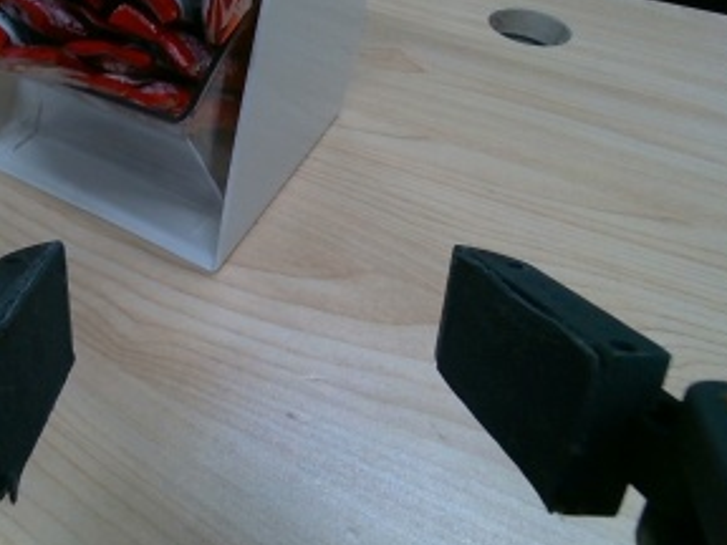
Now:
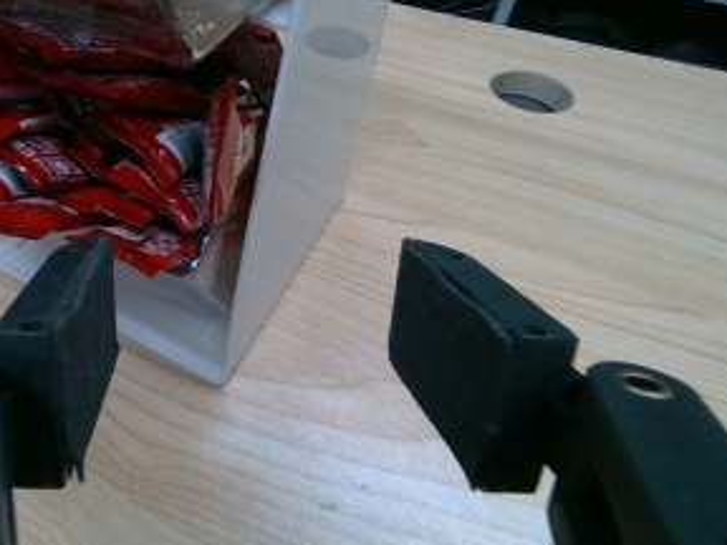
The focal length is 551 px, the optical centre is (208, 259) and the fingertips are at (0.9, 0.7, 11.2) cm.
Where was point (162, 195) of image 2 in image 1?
[161, 38]
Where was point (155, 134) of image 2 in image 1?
out of view
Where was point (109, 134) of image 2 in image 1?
out of view
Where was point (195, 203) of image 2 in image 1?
[193, 50]
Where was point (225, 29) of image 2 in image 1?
out of view
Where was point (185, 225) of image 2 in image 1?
[183, 68]
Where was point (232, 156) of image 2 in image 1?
out of view
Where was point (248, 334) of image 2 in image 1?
[241, 227]
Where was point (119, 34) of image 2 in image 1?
out of view
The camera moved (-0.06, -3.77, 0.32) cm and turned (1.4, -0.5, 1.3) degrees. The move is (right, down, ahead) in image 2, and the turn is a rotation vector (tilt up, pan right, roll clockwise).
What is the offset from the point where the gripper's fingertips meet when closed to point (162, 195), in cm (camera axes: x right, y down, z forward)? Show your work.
Same point in image 1: (161, 38)
Lens distortion: small
With the camera's turn undone = (161, 38) rotated by (-1.4, 0.5, -1.3) degrees = (161, 55)
Shift in y = 55 - 195 = -140 px
Pixels from centre = 55 - 259 = -204 px
Depth = (focal length * move down - pixels from centre * move ahead) / shift = (551 * (-3.77) - (-204) * 0.32) / (-140) = (-2077.27 - (-65.28)) / (-140) = -2011.99 / (-140) = 14.4 cm
Right of the camera = (x - centre x) * depth / focal length = (162 - 208) * 14.4 / 551 = -1.2 cm
Down from the camera = (y - centre y) * depth / focal length = (195 - 259) * 14.4 / 551 = -1.7 cm
Offset = (right, down, depth) - fingertips = (-1.2, -1.7, 14.4) - (0.9, 0.7, 11.2) = (-2.1, -2.4, 3.2) cm
Between the fingers? no
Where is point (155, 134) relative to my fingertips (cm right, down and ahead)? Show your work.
Same point in image 1: out of view, so can't triangulate
Depth: about 14.1 cm
Right of the camera = (x - centre x) * depth / focal length = (155 - 208) * 14.1 / 551 = -1.4 cm
Down from the camera = (y - centre y) * depth / focal length = (134 - 259) * 14.1 / 551 = -3.2 cm
Offset = (right, down, depth) - fingertips = (-1.4, -3.2, 14.1) - (0.9, 0.7, 11.2) = (-2.3, -3.9, 2.9) cm
Between the fingers? no
